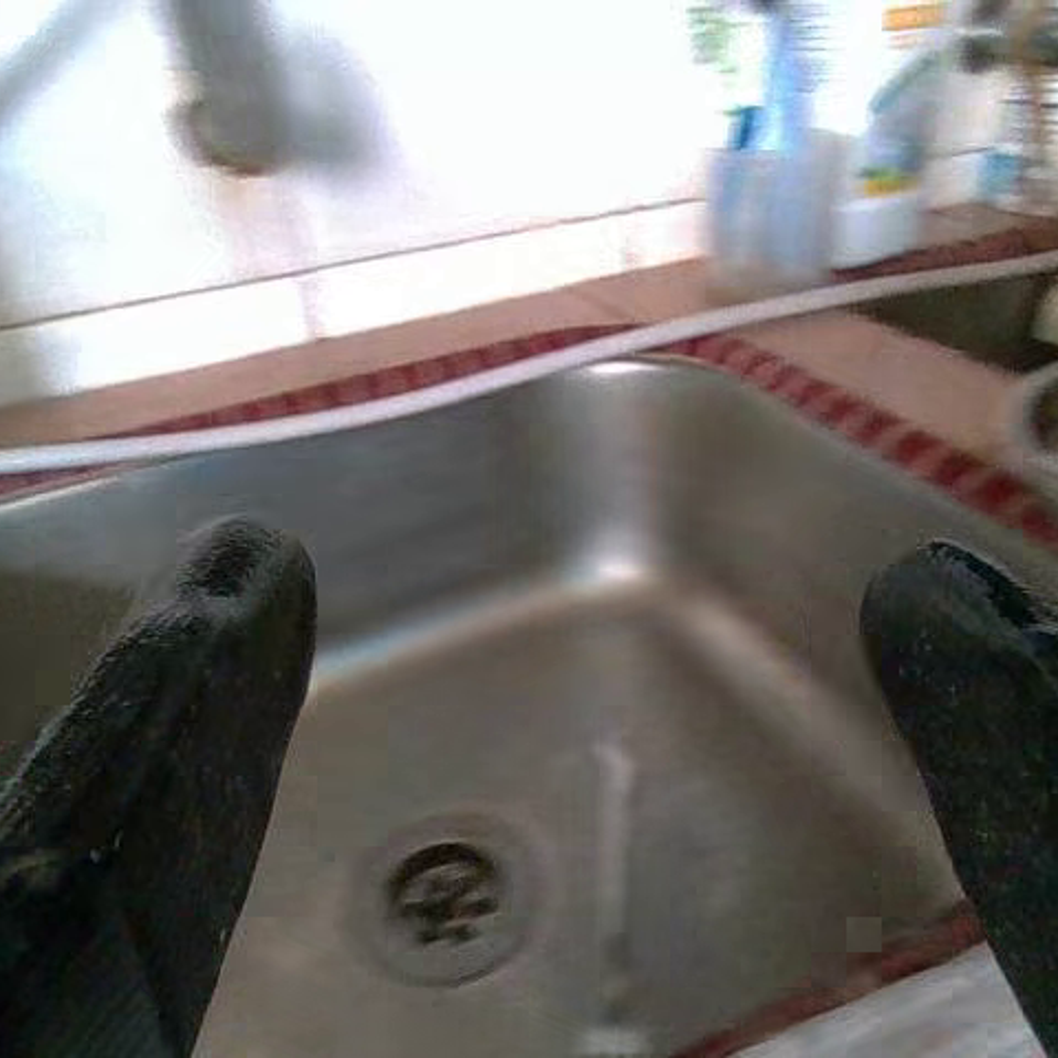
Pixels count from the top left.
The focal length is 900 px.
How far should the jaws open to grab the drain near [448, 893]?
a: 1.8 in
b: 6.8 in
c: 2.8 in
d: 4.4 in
c
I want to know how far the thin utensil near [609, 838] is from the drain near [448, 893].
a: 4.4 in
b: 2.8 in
b
